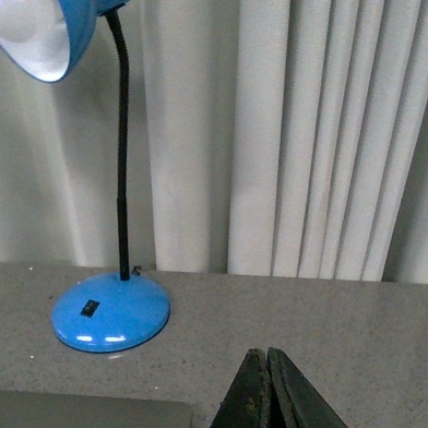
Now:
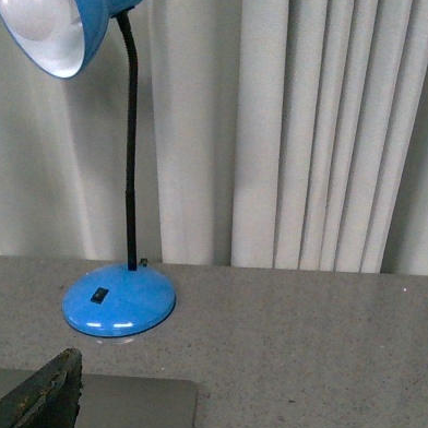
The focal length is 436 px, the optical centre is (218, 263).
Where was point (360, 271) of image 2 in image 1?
[361, 279]
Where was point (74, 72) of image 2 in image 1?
[60, 75]
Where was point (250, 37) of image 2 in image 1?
[248, 37]
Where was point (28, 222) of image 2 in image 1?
[17, 226]
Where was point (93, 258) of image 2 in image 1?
[84, 264]
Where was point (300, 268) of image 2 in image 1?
[299, 276]
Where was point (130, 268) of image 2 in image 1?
[122, 277]
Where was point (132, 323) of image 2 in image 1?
[125, 337]
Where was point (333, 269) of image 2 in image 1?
[333, 277]
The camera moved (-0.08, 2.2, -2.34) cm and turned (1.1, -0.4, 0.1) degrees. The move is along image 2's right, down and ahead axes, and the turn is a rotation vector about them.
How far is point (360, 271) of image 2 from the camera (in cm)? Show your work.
Match in image 1: (361, 279)
Lens distortion: small
Without the rotation = (361, 279) rotated by (-1.1, 0.4, -0.1) degrees = (365, 287)
Shift in y = 287 - 271 = 16 px
Pixels from centre = 287 - 263 = 24 px
Depth = (focal length * move down - pixels from centre * move ahead) / shift = (436 * 2.2 - 24 * (-2.34)) / 16 = (959.2 - (-56.16)) / 16 = 1015.36 / 16 = 63.5 cm
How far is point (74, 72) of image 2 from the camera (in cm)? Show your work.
Match in image 1: (60, 75)
Lens distortion: small
Without the rotation = (60, 75) rotated by (-1.1, 0.4, -0.1) degrees = (64, 86)
Shift in y = 86 - 72 = 14 px
Pixels from centre = 86 - 263 = -177 px
Depth = (focal length * move down - pixels from centre * move ahead) / shift = (436 * 2.2 - (-177) * (-2.34)) / 14 = (959.2 - 414.18) / 14 = 545.02 / 14 = 38.9 cm
